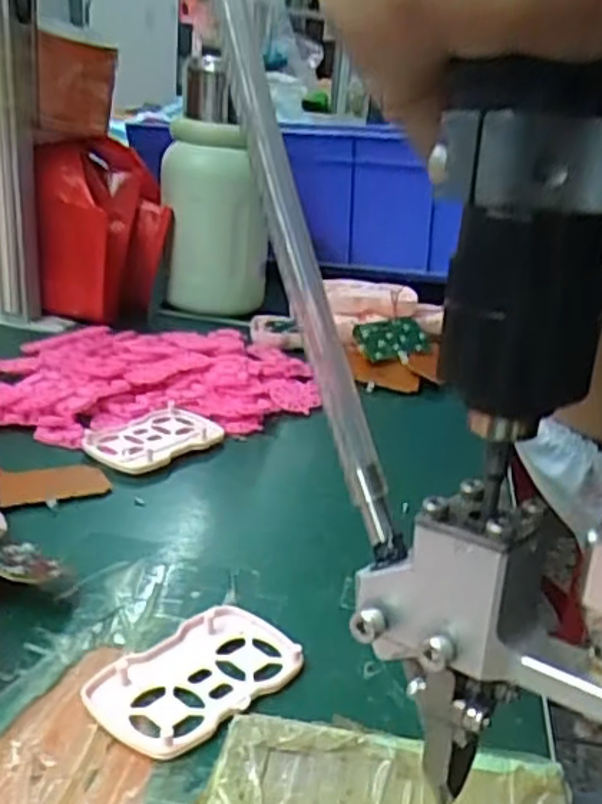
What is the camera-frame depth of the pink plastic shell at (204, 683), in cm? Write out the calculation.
Edge pixels: (108, 735), (277, 629)
True size across the view ~ 8.4 cm
Apparent size = sqrt((277 - 108)**2 + (735 - 629)**2) = 199 px
Focal length ~ 810 px
Depth = focal length * true size / apparent size = 810 * 8.4 / 199 = 34.2 cm
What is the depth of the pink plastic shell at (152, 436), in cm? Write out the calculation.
Edge pixels: (93, 460), (213, 421)
True size across the view ~ 8.3 cm
Apparent size = sqrt((213 - 93)**2 + (460 - 421)**2) = 126 px
Depth = focal length * true size / apparent size = 810 * 8.3 / 126 = 53.4 cm
